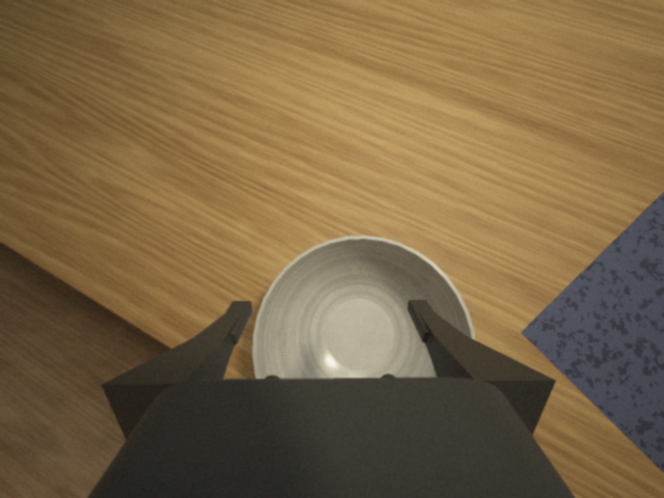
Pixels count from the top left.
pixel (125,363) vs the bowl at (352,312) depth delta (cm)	22
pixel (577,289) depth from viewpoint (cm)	30
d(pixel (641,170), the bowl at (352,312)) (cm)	40
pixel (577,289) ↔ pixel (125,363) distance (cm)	76
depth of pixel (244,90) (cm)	39
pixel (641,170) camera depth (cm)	32
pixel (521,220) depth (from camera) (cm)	32
